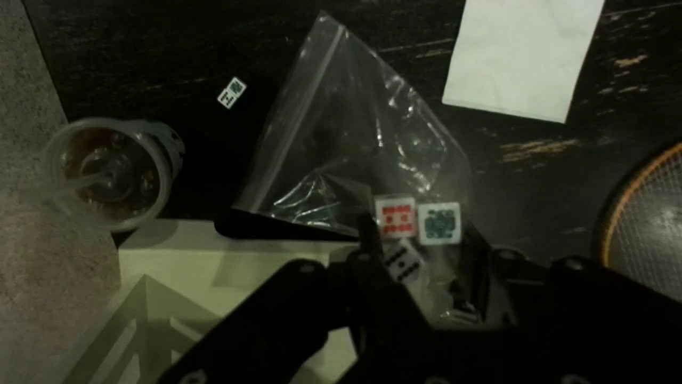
pixel (87, 307) minus pixel (499, 72) depth (cm): 45
straight-line distance pixel (87, 307) to pixel (499, 72) (cm): 100
pixel (148, 250) z-depth (cm): 40
depth at pixel (118, 73) (cm): 43
distance camera to pixel (97, 302) (cm): 92
depth of pixel (648, 166) (cm): 53
depth to pixel (151, 48) (cm): 43
